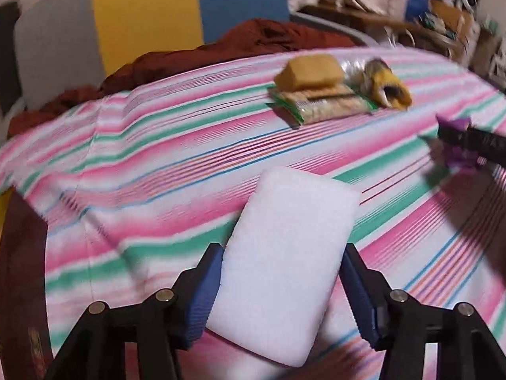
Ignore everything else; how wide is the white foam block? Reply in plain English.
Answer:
For the white foam block, the width is 58 millimeters.
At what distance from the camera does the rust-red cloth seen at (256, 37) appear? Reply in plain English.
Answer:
The estimated depth of the rust-red cloth seen at (256, 37) from the camera is 500 millimeters.
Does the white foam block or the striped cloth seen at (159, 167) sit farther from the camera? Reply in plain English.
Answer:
Comparing the striped cloth seen at (159, 167) and the white foam block, the more distant object is the striped cloth.
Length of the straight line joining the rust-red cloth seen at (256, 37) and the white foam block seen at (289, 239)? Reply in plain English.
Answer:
Straight-line distance, the rust-red cloth seen at (256, 37) to the white foam block seen at (289, 239): 535 millimeters.
